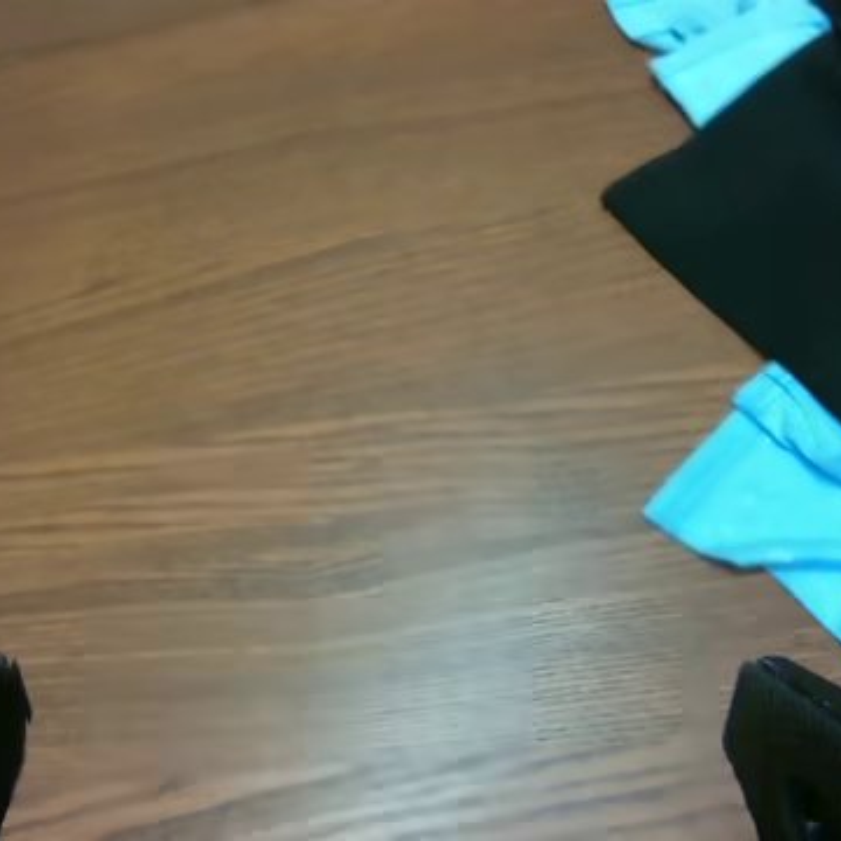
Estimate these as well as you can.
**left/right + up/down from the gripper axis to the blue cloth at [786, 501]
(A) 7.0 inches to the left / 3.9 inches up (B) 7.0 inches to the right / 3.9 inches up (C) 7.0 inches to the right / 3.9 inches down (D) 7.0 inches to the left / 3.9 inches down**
C

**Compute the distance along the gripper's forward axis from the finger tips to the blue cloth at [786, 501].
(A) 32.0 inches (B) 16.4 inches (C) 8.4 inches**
C

